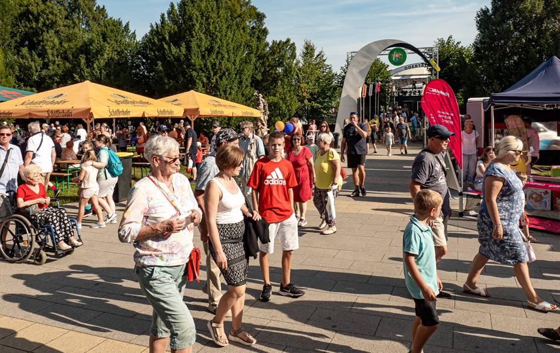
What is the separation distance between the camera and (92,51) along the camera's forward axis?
36719 mm

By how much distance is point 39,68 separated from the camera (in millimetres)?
38750

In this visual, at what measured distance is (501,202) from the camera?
4.26 meters

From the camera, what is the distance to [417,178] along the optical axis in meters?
4.38

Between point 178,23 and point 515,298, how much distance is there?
99.8 ft

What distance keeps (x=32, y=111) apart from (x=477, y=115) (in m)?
12.3

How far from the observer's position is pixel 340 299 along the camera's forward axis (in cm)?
456

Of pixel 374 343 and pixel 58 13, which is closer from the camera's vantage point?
pixel 374 343

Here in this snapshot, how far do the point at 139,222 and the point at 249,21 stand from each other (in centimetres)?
3771

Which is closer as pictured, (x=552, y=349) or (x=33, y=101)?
(x=552, y=349)

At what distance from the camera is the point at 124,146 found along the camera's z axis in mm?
18969

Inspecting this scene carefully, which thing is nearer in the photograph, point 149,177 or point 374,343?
point 149,177

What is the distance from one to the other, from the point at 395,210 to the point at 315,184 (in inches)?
102

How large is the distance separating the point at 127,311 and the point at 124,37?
42.1m

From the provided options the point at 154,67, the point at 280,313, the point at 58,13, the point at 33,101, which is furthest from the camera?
the point at 58,13

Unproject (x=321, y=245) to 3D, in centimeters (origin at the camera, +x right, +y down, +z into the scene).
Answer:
(64, 105, 659)

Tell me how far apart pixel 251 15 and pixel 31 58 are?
20.1 meters

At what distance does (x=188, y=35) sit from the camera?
29.5 meters

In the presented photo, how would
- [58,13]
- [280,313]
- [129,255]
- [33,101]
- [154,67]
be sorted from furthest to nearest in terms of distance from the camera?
[58,13], [154,67], [33,101], [129,255], [280,313]

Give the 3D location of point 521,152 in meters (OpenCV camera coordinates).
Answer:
(2.37, -0.24, 4.25)

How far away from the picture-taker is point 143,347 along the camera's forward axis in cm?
360

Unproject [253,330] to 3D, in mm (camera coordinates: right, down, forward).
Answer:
(-234, 1380, 3879)

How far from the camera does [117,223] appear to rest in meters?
8.31
